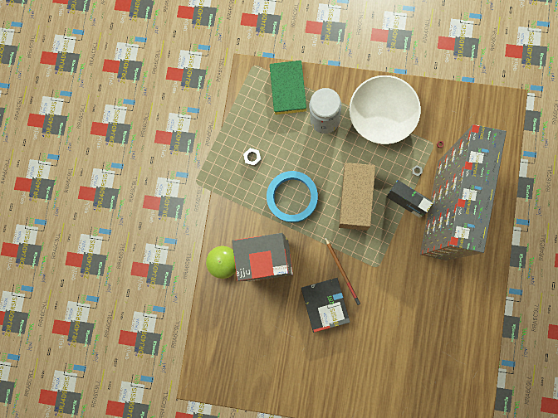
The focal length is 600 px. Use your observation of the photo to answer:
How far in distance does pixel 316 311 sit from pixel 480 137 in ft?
1.507

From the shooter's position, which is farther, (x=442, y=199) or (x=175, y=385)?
(x=175, y=385)

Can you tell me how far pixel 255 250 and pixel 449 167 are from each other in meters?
0.375

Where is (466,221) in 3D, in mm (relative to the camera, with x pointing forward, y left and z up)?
(909, -288, -19)

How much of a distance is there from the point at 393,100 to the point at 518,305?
0.928 metres

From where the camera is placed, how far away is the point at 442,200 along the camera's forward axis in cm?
105.9

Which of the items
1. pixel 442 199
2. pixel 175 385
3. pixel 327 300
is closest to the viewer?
pixel 442 199

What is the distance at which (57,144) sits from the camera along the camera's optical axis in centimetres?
197.9

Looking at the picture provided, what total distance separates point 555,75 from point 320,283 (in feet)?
4.018

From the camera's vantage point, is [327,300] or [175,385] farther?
[175,385]

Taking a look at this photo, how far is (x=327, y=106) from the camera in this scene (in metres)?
1.112

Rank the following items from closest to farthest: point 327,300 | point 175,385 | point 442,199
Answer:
point 442,199
point 327,300
point 175,385

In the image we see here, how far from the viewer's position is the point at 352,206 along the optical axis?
112.5cm

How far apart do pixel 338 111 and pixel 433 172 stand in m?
0.242

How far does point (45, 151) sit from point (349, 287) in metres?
1.262

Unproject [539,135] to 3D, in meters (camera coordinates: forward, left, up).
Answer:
(1.869, -0.824, 0.232)

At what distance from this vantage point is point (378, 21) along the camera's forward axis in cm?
195.5

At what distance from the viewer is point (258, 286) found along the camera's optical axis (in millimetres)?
1201

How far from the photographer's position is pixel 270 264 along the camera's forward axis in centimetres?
102.5

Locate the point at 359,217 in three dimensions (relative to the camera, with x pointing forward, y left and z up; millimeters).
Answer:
(1121, -153, -17)

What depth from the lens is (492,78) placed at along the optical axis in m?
1.903

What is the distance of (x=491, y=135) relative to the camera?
922 mm
